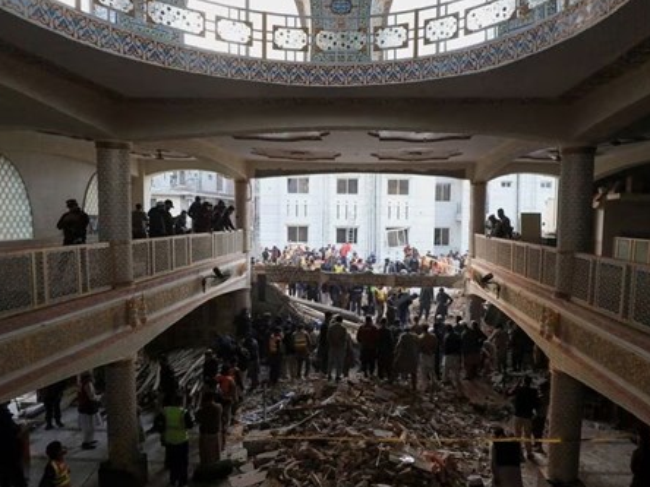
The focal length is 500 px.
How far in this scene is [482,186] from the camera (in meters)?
16.7

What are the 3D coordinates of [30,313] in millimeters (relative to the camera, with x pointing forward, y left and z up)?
(6066, 3502, -834)

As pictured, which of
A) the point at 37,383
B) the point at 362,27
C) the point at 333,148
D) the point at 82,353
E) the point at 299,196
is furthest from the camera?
the point at 299,196

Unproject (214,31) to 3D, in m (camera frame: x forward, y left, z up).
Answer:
(7.36, 1.63, 3.14)

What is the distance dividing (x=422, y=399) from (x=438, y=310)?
7866mm

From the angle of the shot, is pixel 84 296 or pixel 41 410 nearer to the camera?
pixel 84 296

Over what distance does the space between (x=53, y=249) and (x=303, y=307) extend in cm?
1269

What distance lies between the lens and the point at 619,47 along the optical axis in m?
5.46

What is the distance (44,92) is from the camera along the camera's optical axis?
6861 millimetres

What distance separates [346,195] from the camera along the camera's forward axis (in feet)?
101

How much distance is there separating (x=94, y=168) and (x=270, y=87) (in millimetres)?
9597

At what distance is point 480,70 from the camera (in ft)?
21.7

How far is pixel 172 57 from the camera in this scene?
6857 mm

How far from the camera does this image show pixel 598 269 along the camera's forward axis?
21.1 feet

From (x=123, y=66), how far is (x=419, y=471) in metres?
7.25

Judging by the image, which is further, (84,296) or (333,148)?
(333,148)

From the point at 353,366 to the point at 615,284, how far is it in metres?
8.40

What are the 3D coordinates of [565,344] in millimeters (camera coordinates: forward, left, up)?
(7050, -3468, -1451)

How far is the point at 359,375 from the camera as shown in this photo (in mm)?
12577

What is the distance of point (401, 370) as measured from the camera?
38.7ft

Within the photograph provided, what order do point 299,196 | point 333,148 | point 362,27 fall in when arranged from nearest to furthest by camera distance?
point 362,27
point 333,148
point 299,196

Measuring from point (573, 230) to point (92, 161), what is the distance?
510 inches

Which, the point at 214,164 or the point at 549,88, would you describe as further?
the point at 214,164
